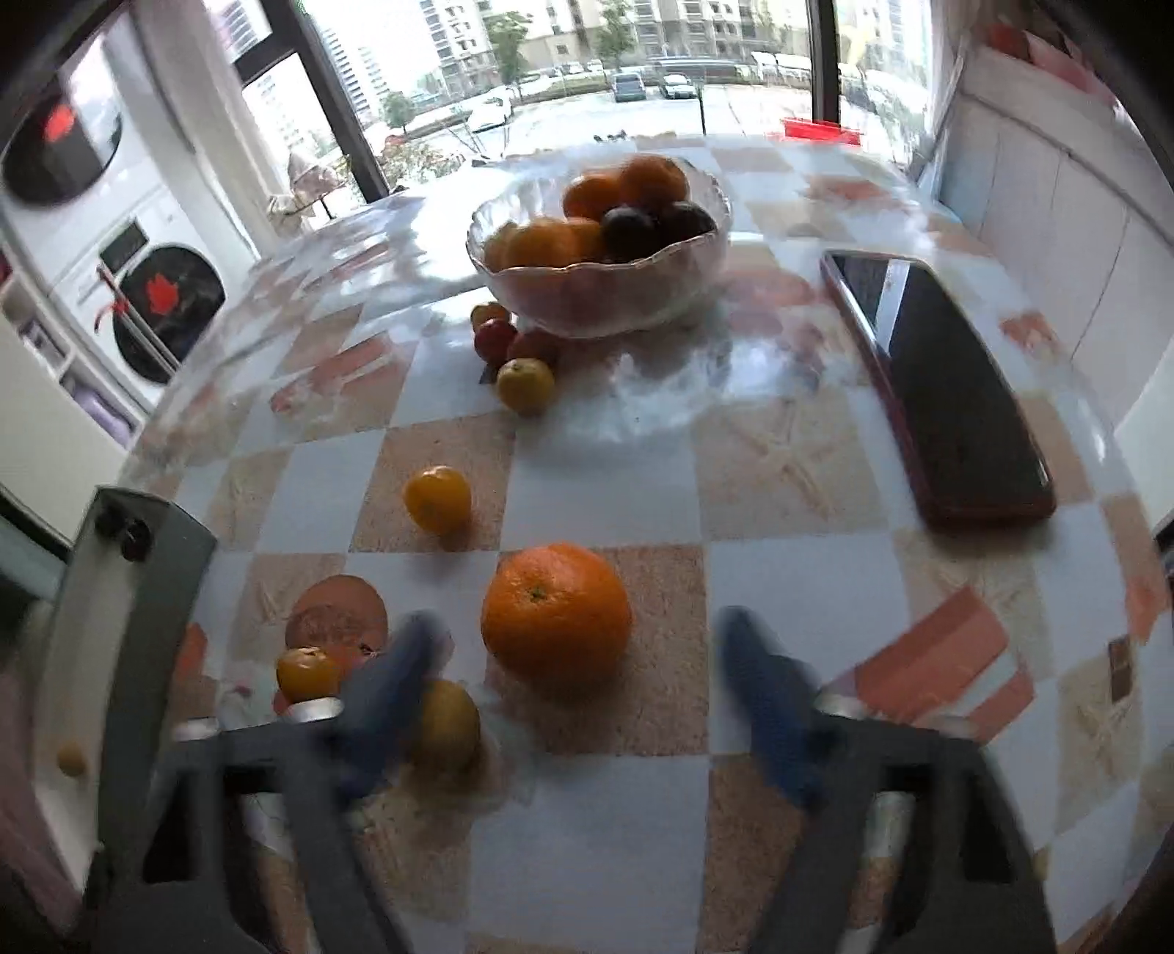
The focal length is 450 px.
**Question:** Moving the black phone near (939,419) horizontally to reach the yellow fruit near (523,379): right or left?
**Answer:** left

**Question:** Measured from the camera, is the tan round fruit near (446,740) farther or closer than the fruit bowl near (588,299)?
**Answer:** closer

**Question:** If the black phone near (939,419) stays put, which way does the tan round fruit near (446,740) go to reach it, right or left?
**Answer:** right

